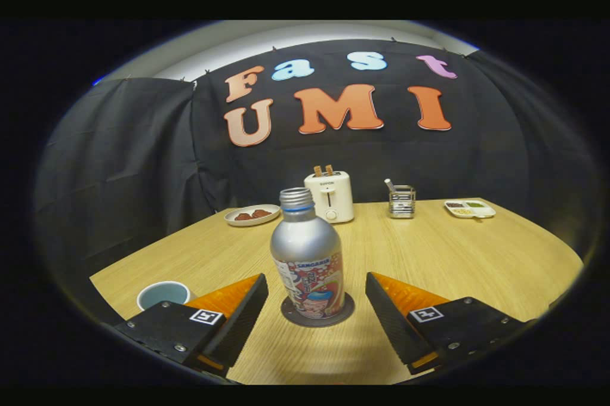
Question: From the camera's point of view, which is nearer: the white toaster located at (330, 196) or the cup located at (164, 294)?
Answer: Should be the cup.

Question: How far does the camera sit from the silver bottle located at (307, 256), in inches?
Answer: 6.7 inches or so.

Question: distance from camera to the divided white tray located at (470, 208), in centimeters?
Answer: 46.0 centimeters, roughly.

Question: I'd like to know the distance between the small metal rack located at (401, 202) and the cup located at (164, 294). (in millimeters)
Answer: Best guess: 610 millimeters.

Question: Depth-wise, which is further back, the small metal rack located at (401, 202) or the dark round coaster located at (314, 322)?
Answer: The more distant is the small metal rack.

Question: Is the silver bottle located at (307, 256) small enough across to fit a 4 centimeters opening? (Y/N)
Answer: N

